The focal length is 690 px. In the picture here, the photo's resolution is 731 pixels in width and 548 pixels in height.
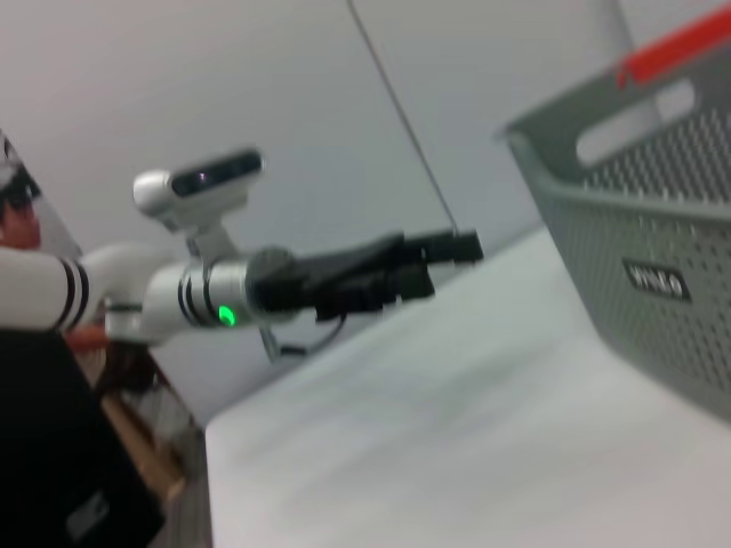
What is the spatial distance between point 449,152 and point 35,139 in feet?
1.518

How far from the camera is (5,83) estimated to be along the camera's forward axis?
2.384ft

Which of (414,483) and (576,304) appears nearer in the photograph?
(414,483)

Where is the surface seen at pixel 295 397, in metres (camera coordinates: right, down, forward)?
(-0.083, 0.130, 0.744)

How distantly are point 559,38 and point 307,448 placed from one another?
1.850ft

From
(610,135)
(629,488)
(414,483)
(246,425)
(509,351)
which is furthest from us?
(610,135)

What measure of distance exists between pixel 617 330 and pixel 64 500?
63.0cm

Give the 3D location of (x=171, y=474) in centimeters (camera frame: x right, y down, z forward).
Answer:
(-65.0, 64.1, 225.7)

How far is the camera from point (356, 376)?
0.721m

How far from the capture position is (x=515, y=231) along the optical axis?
881 mm

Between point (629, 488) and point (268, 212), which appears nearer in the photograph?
point (629, 488)

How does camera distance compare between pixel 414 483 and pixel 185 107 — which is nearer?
pixel 414 483

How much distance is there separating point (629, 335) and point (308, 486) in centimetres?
27.9

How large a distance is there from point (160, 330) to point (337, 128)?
1.143ft

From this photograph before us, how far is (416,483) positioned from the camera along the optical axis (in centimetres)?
49.9

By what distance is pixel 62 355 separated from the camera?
0.771 meters

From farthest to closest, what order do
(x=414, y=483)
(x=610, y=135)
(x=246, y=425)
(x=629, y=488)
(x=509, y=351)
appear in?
1. (x=610, y=135)
2. (x=246, y=425)
3. (x=509, y=351)
4. (x=414, y=483)
5. (x=629, y=488)

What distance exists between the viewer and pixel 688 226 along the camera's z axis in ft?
1.097

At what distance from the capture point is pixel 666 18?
2.490 feet

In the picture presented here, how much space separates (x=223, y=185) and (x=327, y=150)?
1.064 ft

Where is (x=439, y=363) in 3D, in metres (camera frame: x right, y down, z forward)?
(0.063, 0.083, 0.657)

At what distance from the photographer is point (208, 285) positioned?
1.699 feet

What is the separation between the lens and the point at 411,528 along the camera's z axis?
457 millimetres
